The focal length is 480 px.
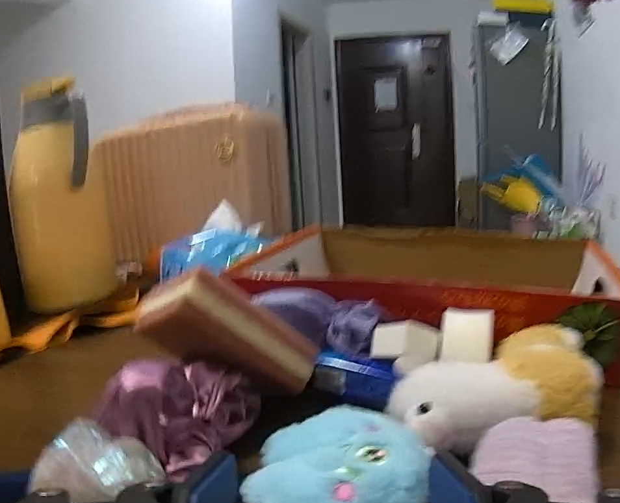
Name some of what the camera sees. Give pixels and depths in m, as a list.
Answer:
- blue plush (340, 490): 0.169 m
- lilac towel roll (541, 457): 0.159 m

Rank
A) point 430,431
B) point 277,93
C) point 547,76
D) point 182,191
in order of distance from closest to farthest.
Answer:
point 430,431 → point 182,191 → point 547,76 → point 277,93

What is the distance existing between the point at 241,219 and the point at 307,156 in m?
3.657

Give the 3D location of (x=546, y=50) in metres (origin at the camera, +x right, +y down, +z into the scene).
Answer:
(1.456, -1.361, 2.655)

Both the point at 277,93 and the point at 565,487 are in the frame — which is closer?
the point at 565,487

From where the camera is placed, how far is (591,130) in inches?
79.35

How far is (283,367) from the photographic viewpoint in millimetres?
281

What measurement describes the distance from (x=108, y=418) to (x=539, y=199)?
103.13 inches

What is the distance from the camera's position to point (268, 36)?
3324mm

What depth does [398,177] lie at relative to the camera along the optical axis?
15.962 ft

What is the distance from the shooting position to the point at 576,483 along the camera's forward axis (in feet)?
0.477

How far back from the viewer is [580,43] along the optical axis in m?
2.066

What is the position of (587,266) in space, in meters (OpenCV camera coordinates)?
(0.291, 0.004, 0.454)

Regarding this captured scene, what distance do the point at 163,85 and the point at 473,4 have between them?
3.141m

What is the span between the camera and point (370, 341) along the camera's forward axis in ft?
1.036

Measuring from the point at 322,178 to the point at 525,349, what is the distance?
4454 mm

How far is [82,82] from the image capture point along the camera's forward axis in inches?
125.21

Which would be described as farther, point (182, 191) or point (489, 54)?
point (489, 54)
